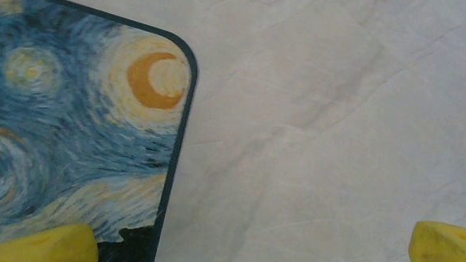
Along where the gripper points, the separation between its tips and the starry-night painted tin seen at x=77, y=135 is 0.08 m.
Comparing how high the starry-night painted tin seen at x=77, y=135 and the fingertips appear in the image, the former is higher.
